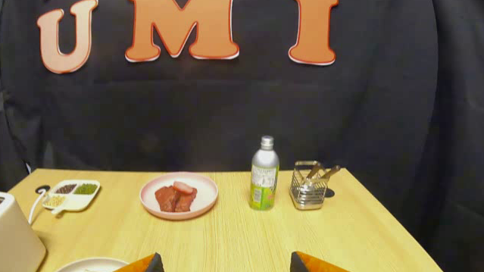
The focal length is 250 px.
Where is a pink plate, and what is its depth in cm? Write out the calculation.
Pixel: (192, 179)
Opposite edges: (140, 195), (217, 195)
Span in pixels = 217 - 140 = 77 px
Actual span ~ 20.5 cm
Distance = focal length * actual span / span in pixels = 250 * 20.5 / 77 = 66.6 cm
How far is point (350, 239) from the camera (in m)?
0.469
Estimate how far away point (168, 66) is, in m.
0.727
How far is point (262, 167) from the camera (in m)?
0.540
